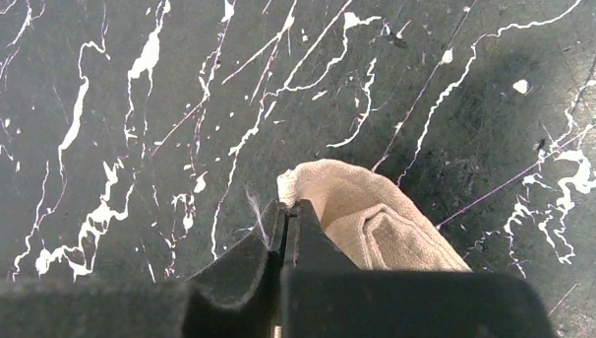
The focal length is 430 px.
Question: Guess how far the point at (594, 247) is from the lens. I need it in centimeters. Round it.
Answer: ~14 cm

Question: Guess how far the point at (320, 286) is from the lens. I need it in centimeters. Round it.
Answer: ~3 cm

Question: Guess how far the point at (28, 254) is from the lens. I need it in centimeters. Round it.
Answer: ~29 cm

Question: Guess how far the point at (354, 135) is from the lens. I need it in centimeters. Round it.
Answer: ~17 cm

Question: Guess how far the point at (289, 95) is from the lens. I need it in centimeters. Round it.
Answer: ~18 cm

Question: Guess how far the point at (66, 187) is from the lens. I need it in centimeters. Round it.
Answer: ~26 cm

